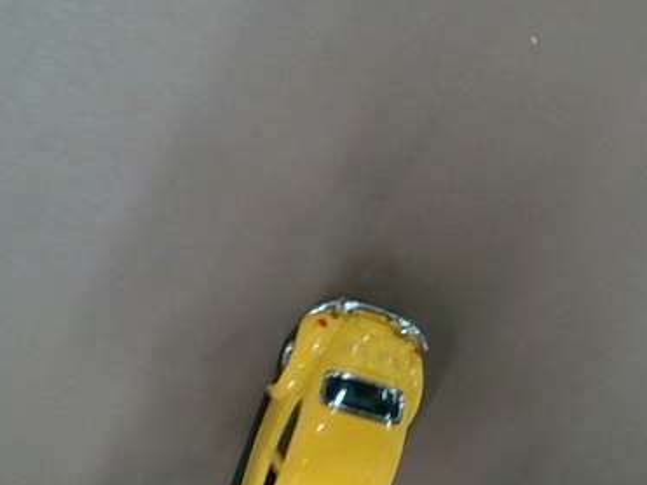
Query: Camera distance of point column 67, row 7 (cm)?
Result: Maybe 19.1 cm.
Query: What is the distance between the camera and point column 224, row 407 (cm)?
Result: About 22.1 cm from the camera.
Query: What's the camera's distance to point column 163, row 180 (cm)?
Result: 20.3 cm, roughly.
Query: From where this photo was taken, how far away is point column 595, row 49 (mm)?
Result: 217 mm.
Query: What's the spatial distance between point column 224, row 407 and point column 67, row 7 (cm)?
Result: I get 12.6 cm.
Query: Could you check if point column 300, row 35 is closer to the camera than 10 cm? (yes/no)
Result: No.
